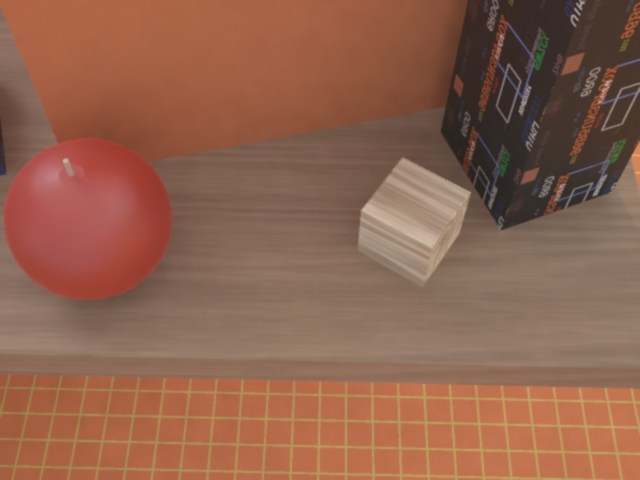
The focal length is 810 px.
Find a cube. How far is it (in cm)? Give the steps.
Location: (412, 221)
Endpoints: (385, 265), (436, 174)
Span in the image = sqrt((436 - 385)**2 + (265 - 174)**2) = 104 px
True span ~ 5.4 cm
Distance = focal length * true span / span in the image = 810 * 5.4 / 104 = 42.1 cm
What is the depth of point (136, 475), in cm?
115.3
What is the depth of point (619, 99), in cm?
37.6
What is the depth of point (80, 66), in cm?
39.5
